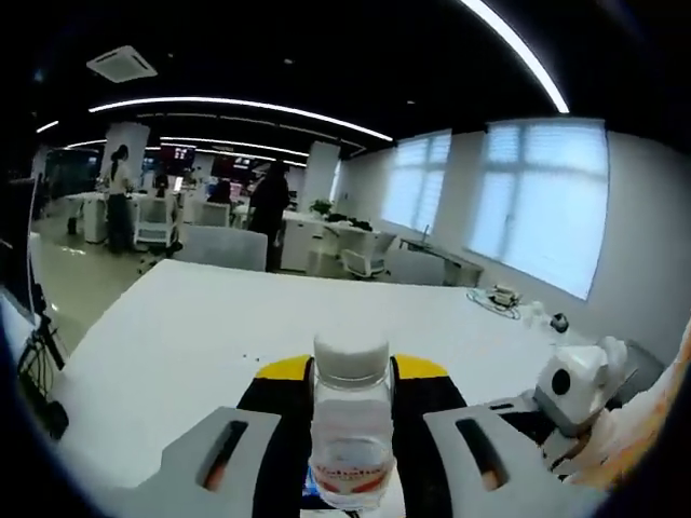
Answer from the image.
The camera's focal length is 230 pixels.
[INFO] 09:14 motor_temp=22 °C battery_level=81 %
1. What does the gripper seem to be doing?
Holding a bottle
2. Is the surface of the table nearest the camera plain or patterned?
Plain
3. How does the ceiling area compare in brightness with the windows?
The ceiling is very dark apart from its light strips, while the windows are bright.
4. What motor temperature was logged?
22 °C
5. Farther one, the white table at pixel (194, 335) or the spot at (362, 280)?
spot at (362, 280)
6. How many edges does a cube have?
Twelve edges
